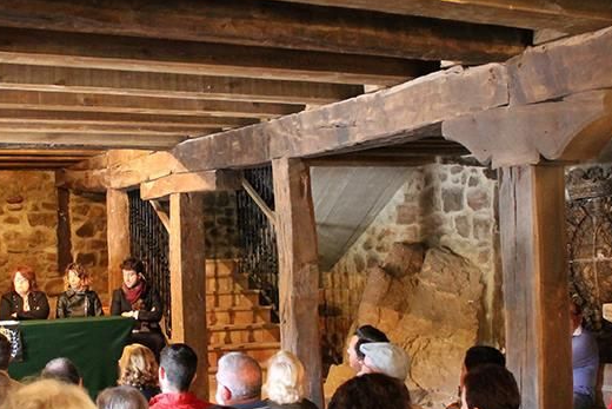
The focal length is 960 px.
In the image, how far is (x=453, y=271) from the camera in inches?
370

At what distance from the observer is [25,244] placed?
35.3ft

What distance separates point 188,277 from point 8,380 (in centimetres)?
423

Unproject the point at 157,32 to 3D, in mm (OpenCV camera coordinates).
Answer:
(-579, -668, 3718)

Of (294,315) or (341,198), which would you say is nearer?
(294,315)

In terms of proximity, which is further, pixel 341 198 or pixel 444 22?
pixel 341 198

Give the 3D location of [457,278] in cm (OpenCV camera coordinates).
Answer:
(144, 71, 935)

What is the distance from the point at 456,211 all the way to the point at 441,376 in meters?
1.62

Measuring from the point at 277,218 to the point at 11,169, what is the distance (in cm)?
497

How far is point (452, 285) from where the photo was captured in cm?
935

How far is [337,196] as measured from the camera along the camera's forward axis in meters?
10.0

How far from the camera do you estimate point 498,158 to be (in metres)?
4.85

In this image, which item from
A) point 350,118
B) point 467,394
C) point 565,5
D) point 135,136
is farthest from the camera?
point 135,136

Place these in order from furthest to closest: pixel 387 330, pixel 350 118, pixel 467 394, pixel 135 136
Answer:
pixel 387 330
pixel 135 136
pixel 350 118
pixel 467 394

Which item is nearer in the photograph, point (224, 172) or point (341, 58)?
point (341, 58)

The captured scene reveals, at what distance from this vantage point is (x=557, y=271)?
4.76 m

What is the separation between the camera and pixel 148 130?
6.99 m

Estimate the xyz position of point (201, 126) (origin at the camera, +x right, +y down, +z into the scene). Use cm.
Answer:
(-74, -55, 678)

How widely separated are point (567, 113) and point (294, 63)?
1309 millimetres

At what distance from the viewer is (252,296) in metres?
10.5

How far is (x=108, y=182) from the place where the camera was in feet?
29.9

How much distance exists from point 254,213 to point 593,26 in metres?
6.88

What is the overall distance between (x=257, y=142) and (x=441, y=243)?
3577 millimetres
